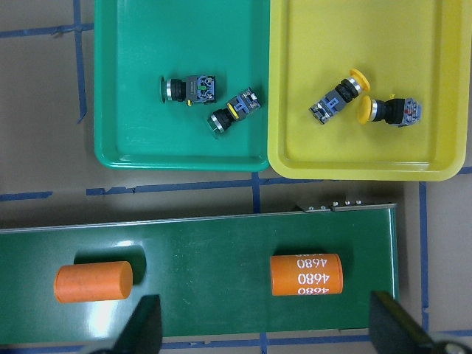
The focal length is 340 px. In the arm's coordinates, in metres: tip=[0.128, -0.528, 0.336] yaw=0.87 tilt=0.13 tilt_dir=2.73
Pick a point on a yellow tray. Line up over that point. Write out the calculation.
Yellow tray: at (332, 30)
Where the gripper would land: (256, 224)
Error right in the image ~ 0.114 m
Error up in the image ~ 0.262 m
Image right, in the arm's axes = (cos(yaw), sin(yaw)) = (cos(0.87), sin(0.87)) = (0.645, 0.764)
Image up, in the arm's axes = (-sin(yaw), cos(yaw)) = (-0.764, 0.645)
Move = error right * image right + error up * image up = 0.114 * (0.645, 0.764) + 0.262 * (-0.764, 0.645) = (-0.127, 0.256) m
Target = tip + move = (0.128, -0.528) + (-0.127, 0.256) = (0.001, -0.272) m
Distance to move = sqrt((-0.127)**2 + 0.256**2) = 0.286 m
Already lined up (within 0.02 m)? 0.286 >= 0.02, so no
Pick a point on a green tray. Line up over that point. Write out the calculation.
Green tray: at (133, 44)
Where the gripper would land: (256, 224)
Error right in the image ~ -0.167 m
Error up in the image ~ 0.254 m
Image right, in the arm's axes = (cos(yaw), sin(yaw)) = (cos(0.87), sin(0.87)) = (0.645, 0.764)
Image up, in the arm's axes = (-sin(yaw), cos(yaw)) = (-0.764, 0.645)
Move = error right * image right + error up * image up = -0.167 * (0.645, 0.764) + 0.254 * (-0.764, 0.645) = (-0.302, 0.036) m
Target = tip + move = (0.128, -0.528) + (-0.302, 0.036) = (-0.174, -0.492) m
Distance to move = sqrt((-0.302)**2 + 0.036**2) = 0.304 m
Already lined up (within 0.02 m)? 0.304 >= 0.02, so no
